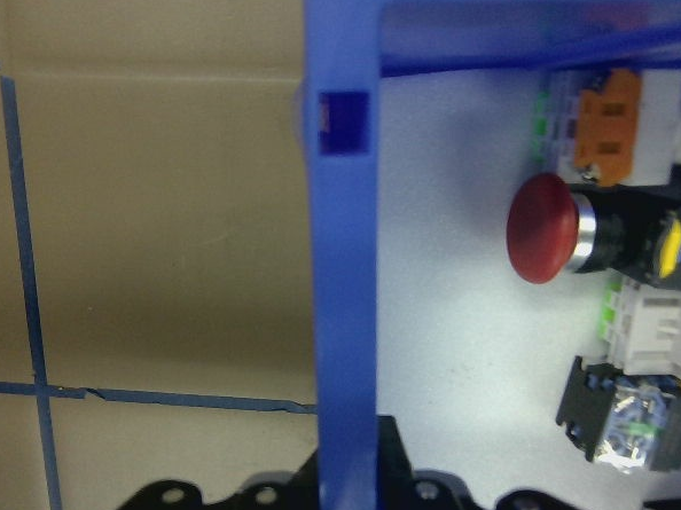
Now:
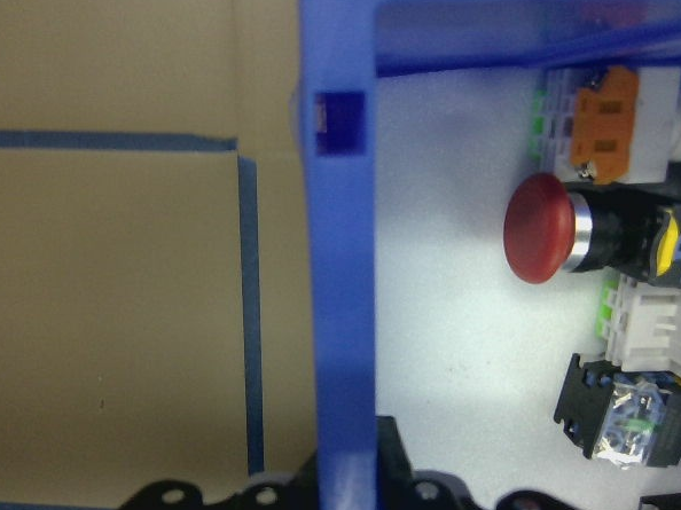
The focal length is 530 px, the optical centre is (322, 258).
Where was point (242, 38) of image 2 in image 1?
out of view
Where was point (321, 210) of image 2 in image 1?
moved
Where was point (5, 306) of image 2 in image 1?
out of view
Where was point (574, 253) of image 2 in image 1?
moved
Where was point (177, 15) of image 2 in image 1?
out of view
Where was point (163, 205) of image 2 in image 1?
out of view
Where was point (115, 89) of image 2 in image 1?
out of view
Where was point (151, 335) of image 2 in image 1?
out of view
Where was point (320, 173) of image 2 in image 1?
moved
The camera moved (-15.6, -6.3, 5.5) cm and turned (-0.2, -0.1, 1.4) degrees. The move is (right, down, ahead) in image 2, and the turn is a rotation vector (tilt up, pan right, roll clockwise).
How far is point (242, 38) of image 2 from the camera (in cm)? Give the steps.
Same point in image 1: out of view, so can't triangulate
Depth by eye ≈ 27.2 cm
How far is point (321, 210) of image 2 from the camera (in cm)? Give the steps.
Same point in image 1: it moved, so can't triangulate
Depth by eye ≈ 9.3 cm
